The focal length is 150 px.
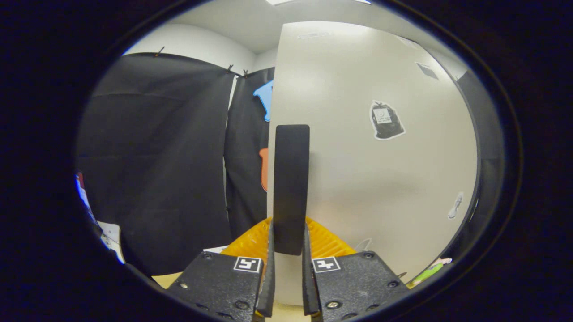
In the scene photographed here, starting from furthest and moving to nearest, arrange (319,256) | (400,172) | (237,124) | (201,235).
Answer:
1. (237,124)
2. (201,235)
3. (400,172)
4. (319,256)

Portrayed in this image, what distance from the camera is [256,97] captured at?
0.840 metres

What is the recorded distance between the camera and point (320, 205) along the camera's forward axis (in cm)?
15.2

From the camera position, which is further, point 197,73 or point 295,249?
point 197,73

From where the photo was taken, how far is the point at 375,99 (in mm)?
131

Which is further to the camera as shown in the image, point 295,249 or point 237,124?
point 237,124

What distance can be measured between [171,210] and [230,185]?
42.8 cm

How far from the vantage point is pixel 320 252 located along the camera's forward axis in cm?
8.0

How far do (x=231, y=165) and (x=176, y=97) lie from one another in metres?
0.638

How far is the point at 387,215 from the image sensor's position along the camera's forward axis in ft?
0.394

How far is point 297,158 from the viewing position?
12.6cm

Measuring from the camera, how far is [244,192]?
75.1 cm

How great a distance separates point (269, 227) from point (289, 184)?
0.051 m

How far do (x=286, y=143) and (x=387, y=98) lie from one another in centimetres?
13.7

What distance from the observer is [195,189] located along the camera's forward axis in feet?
2.157

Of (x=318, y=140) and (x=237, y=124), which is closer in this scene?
(x=318, y=140)

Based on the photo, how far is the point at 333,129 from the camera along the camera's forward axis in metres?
0.153

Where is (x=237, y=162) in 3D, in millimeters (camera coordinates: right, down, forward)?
(-285, -11, 789)

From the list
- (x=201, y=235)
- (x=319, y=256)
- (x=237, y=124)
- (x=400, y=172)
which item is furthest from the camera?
(x=237, y=124)

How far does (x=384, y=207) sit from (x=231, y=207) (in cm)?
84.9

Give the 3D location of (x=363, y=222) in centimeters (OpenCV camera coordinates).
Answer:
(8.1, 7.1, 12.9)

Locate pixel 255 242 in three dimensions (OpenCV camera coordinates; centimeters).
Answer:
(-2.5, 6.8, 9.4)

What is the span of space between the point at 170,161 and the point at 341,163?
35.54 inches
